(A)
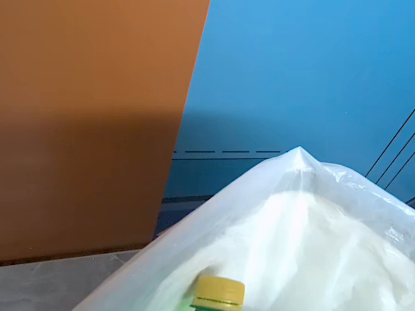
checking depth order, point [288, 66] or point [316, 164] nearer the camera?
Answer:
point [316, 164]
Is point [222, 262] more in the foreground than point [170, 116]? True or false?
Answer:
true
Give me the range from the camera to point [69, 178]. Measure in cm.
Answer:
40.7 centimetres
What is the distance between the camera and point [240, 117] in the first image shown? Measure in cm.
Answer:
41.2 centimetres
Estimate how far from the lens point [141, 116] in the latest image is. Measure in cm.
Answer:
37.5 centimetres
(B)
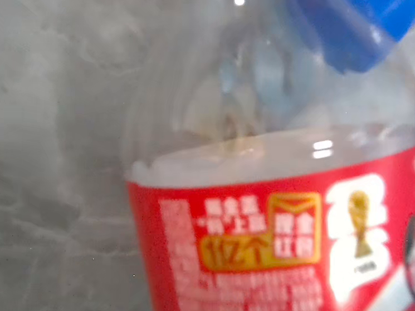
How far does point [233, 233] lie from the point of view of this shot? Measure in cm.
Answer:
5.4 centimetres
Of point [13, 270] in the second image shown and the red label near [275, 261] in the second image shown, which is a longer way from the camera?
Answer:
point [13, 270] in the second image shown
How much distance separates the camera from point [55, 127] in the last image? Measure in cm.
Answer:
9.6 centimetres
